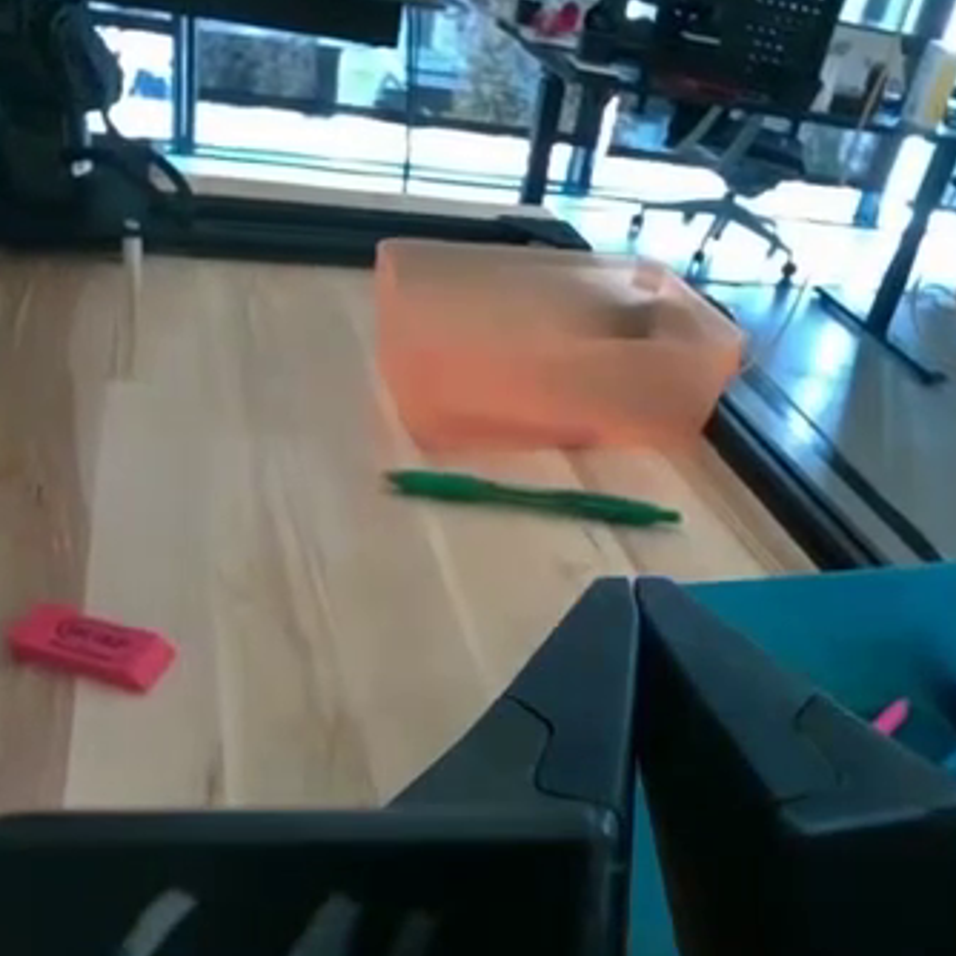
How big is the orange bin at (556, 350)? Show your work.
Actual span: about 19.2 cm
Edges: (379, 344), (742, 344)
Span in pixels = 742 - 379 = 363 px
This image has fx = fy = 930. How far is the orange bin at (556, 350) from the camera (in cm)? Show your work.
Distance = focal length * actual span / span in pixels = 930 * 19.2 / 363 = 49.2 cm
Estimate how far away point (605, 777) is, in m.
0.062
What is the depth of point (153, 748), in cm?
28.2
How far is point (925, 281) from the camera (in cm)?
381.0
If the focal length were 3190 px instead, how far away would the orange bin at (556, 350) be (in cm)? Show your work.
Distance = focal length * actual span / span in pixels = 3190 * 19.2 / 363 = 168.7 cm
